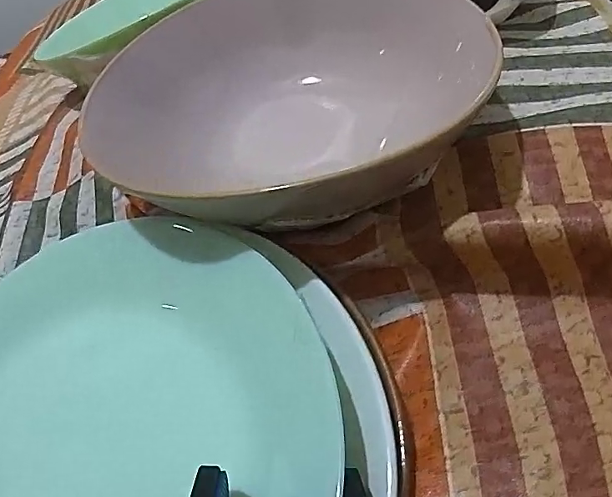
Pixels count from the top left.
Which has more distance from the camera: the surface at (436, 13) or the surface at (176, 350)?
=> the surface at (436, 13)
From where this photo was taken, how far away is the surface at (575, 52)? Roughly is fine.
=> 21 cm
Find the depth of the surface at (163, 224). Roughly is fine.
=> 17 cm
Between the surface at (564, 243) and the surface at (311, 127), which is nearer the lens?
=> the surface at (564, 243)
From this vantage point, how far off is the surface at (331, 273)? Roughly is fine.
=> 16 cm
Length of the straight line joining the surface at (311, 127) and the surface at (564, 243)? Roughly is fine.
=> 12 cm
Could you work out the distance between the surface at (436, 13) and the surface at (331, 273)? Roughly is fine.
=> 11 cm
